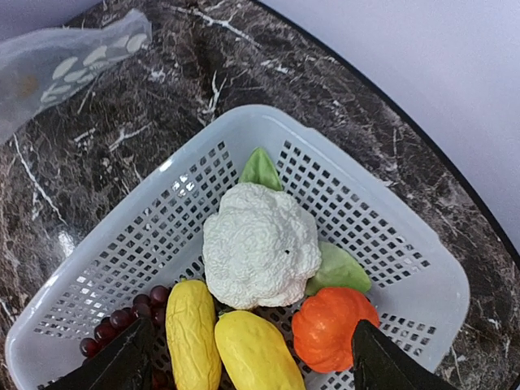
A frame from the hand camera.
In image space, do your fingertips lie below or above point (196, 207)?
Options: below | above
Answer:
below
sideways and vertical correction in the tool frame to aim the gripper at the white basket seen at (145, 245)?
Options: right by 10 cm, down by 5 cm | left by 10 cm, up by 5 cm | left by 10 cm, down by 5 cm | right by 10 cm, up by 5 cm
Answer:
left by 10 cm, down by 5 cm
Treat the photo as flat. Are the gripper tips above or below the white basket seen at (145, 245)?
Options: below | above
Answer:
below
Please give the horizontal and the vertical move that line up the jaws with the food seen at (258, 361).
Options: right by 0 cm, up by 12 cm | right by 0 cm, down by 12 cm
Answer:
right by 0 cm, down by 12 cm
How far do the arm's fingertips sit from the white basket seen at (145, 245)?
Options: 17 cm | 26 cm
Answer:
17 cm
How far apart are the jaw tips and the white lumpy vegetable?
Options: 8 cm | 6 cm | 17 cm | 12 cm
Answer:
12 cm
